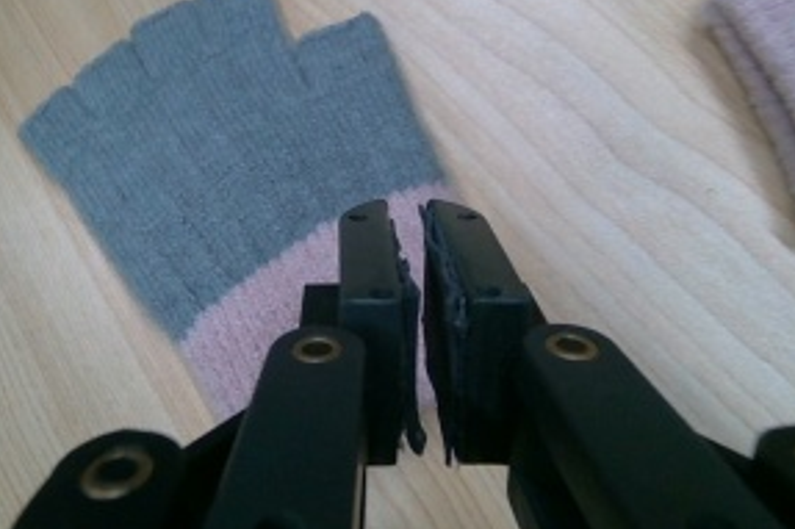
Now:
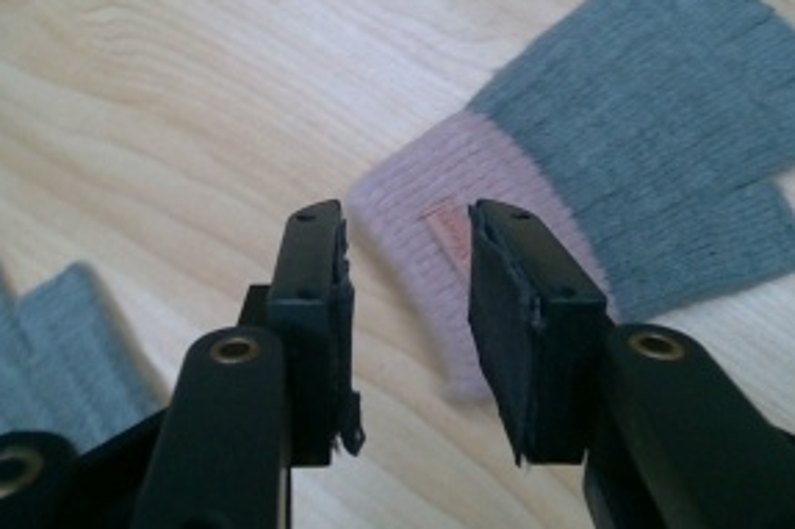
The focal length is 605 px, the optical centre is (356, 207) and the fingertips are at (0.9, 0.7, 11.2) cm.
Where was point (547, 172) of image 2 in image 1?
out of view
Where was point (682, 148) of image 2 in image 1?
out of view
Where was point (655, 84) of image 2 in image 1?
out of view
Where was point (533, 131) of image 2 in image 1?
out of view
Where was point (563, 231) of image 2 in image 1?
out of view
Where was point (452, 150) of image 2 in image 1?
out of view
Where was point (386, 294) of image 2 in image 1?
[725, 115]
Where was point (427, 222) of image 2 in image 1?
out of view
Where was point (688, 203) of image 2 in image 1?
out of view
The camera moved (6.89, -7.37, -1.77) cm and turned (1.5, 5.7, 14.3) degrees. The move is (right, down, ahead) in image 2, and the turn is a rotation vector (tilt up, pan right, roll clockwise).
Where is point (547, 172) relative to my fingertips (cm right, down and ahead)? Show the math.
Same point in image 1: out of view, so can't triangulate
Depth ≈ 18.9 cm
Right of the camera = (x - centre x) · depth / focal length = (547 - 356) · 18.9 / 605 = 6.0 cm
Down from the camera = (y - centre y) · depth / focal length = (172 - 207) · 18.9 / 605 = -1.1 cm
From the fingertips = (right, down, depth) - fingertips = (6.0, -1.1, 18.9) - (0.9, 0.7, 11.2) = (5.1, -1.8, 7.7) cm
Between the fingers? no
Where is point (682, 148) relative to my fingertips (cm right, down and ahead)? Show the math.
Same point in image 1: out of view, so can't triangulate
Depth ≈ 18.9 cm
Right of the camera = (x - centre x) · depth / focal length = (682 - 356) · 18.9 / 605 = 10.2 cm
Down from the camera = (y - centre y) · depth / focal length = (148 - 207) · 18.9 / 605 = -1.8 cm
From the fingertips = (right, down, depth) - fingertips = (10.2, -1.8, 18.9) - (0.9, 0.7, 11.2) = (9.3, -2.5, 7.7) cm
Between the fingers? no
